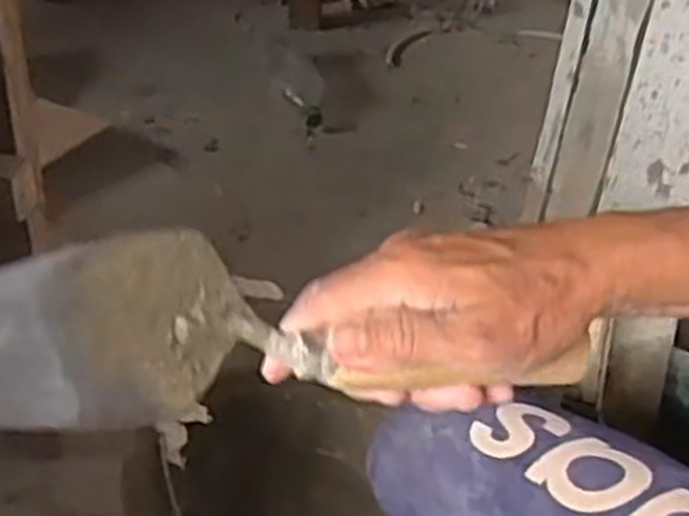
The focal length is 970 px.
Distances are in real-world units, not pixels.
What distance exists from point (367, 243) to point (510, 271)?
929 millimetres

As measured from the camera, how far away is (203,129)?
1472mm

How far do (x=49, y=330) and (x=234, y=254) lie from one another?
2.930ft

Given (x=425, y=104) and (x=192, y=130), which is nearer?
(x=192, y=130)

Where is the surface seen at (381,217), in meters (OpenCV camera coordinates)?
(0.052, -0.056, 1.343)

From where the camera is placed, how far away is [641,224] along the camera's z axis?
401 mm

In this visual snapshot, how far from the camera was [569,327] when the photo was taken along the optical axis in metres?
0.384

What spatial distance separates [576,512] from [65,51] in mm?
1354

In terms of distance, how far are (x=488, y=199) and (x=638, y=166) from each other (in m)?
0.327

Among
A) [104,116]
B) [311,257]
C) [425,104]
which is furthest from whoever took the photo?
[425,104]

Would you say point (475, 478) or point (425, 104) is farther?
point (425, 104)

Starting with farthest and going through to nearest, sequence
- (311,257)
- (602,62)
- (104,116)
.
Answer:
1. (104,116)
2. (311,257)
3. (602,62)

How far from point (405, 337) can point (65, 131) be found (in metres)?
1.086

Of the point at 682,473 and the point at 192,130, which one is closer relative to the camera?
the point at 682,473

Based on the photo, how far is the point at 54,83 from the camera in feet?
4.663

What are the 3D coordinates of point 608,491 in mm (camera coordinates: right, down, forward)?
(143, 127, 532)

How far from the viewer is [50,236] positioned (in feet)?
3.812

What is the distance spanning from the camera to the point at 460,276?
1.252 feet

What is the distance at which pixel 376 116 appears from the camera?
5.094 ft

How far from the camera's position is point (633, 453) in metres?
0.563

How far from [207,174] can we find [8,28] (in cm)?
69.1

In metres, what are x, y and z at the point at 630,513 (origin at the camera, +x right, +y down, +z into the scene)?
(0.152, 0.136, 0.520)

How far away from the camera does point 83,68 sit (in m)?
1.652
